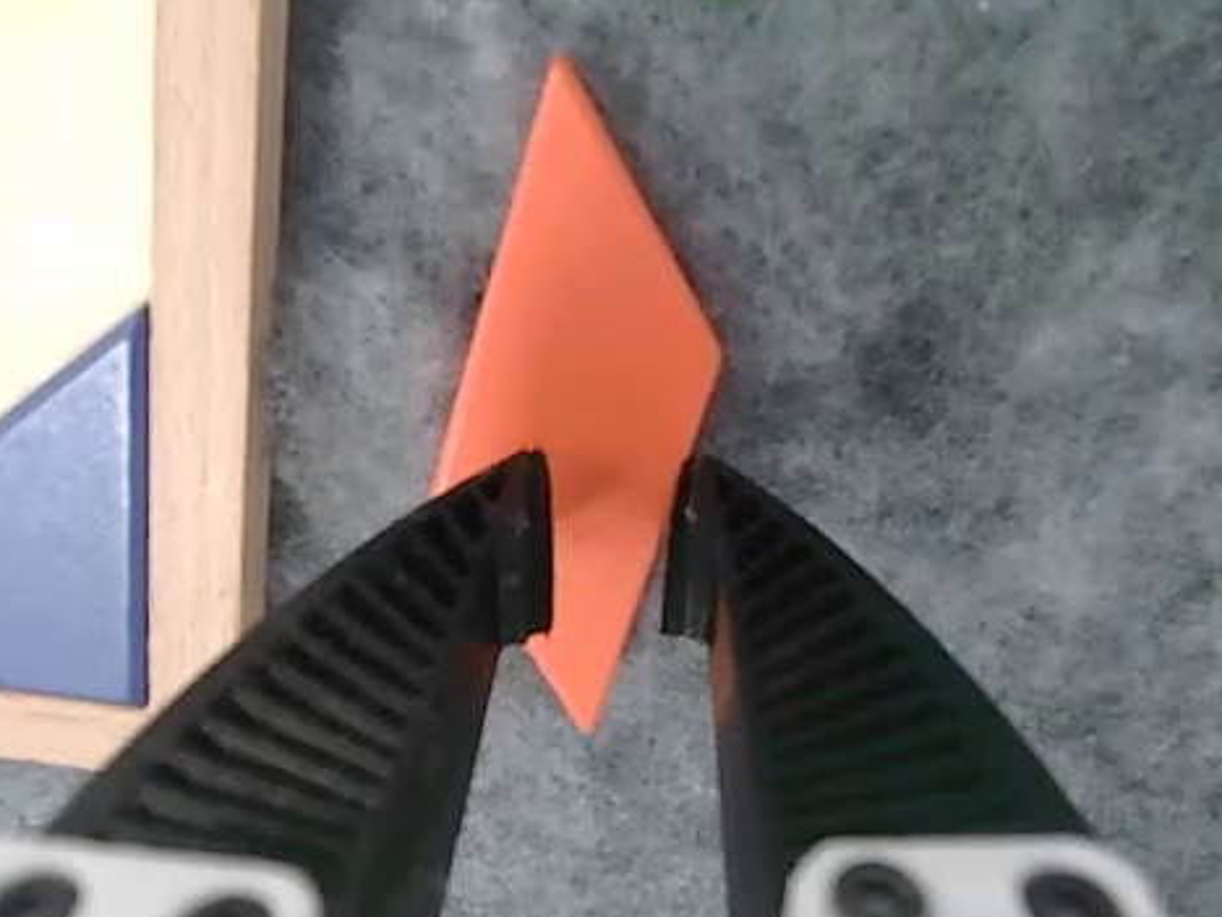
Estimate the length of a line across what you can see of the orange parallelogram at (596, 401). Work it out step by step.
Real span ≈ 2.6 cm
Opposite edges: (465, 364), (698, 431)
Span in pixels = √((698 − 465)² + (431 − 364)²) = 242 px
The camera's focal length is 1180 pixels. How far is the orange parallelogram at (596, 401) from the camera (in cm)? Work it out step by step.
Distance = focal length × real span ÷ span in pixels = 1180 × 2.6 ÷ 242 = 12.7 cm
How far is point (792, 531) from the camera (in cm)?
11.1
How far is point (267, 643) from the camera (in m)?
0.10
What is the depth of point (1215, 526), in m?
0.14
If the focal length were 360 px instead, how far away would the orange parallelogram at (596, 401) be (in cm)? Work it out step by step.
Distance = focal length × real span ÷ span in pixels = 360 × 2.6 ÷ 242 = 3.9 cm
